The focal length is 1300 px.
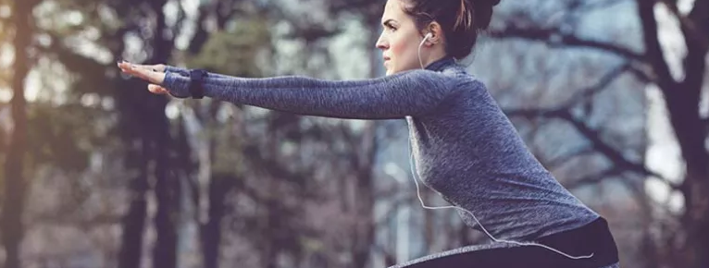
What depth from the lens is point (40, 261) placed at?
63882 mm

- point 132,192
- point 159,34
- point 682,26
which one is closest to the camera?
point 682,26

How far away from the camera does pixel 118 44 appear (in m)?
31.4

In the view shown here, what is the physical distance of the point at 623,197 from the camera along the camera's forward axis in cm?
5951

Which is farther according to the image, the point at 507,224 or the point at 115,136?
the point at 115,136

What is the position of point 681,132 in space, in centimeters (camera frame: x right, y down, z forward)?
(460, -2, 1843)

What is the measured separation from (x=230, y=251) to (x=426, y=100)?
57.1 m

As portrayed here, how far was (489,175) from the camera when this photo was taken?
3.42 meters

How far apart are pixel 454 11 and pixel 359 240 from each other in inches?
1566

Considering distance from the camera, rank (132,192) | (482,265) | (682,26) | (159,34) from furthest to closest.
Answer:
(132,192) → (159,34) → (682,26) → (482,265)

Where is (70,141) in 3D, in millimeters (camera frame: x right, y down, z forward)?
(-6773, 187, 30871)

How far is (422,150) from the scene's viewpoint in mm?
3522

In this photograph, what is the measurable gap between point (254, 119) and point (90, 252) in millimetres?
37731

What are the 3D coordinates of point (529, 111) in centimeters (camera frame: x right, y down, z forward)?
(248, -32, 1847)

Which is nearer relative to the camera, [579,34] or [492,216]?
[492,216]

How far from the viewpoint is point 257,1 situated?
32997 mm

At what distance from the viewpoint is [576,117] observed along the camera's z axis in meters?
18.8

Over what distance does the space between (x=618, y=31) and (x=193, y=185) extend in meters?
12.9

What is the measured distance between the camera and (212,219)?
33.2m

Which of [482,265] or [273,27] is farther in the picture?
[273,27]

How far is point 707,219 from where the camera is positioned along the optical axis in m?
17.1

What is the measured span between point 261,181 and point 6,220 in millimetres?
16495

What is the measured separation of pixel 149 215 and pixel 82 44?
907 centimetres
